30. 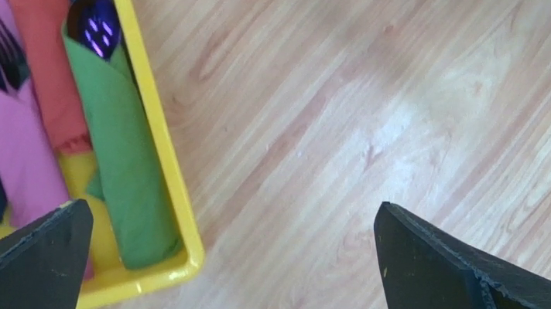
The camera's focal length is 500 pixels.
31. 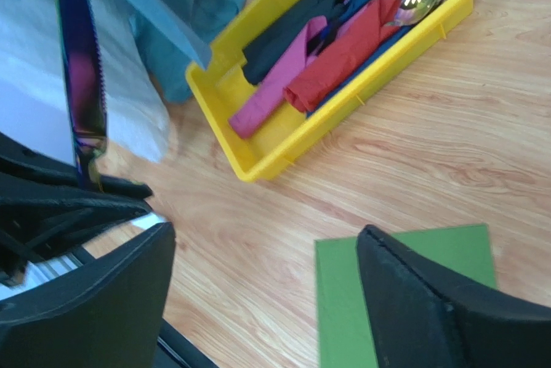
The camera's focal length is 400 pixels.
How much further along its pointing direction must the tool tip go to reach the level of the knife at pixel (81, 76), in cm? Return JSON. {"estimate_cm": 8.0}
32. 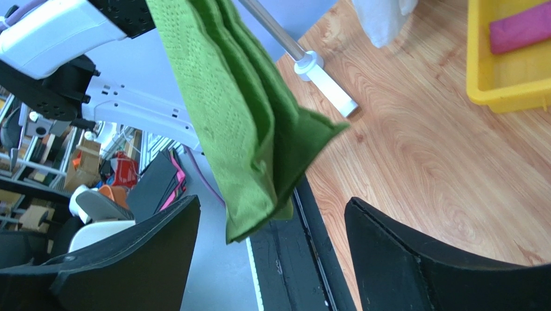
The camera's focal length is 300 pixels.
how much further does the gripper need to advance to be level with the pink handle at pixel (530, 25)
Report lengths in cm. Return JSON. {"estimate_cm": 26.7}
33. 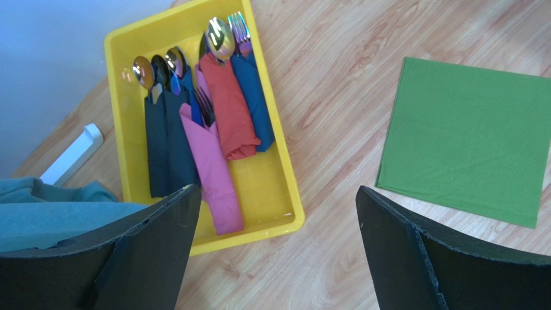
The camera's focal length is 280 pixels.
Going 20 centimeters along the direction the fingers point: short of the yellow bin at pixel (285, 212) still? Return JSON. {"estimate": false}
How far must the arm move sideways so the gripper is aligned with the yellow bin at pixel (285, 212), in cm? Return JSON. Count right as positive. {"right_cm": 0.8}
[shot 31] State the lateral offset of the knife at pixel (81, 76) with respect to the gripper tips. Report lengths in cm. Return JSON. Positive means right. {"right_cm": -8.9}
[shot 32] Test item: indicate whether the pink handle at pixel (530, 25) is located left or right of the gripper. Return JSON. {"estimate": "right"}
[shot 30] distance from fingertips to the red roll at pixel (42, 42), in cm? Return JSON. {"estimate_cm": 29.7}
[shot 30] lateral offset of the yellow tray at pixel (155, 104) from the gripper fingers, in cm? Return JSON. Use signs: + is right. {"right_cm": -5.9}
